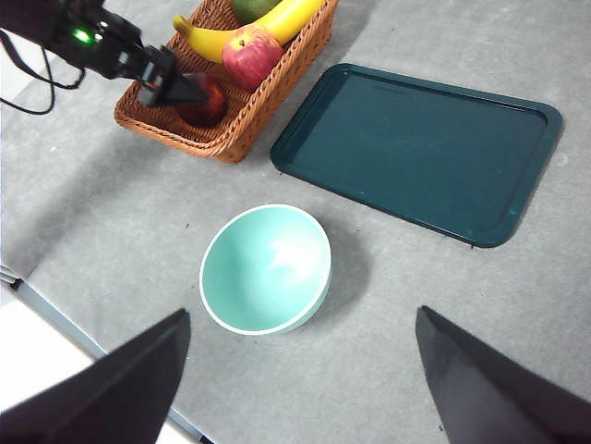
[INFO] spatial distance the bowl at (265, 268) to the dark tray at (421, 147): 20.2 cm
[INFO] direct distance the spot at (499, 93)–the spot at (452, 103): 4.6 cm
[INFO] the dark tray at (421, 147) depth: 42.8 cm
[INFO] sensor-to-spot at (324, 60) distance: 53.6 cm
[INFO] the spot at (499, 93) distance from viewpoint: 43.4 cm
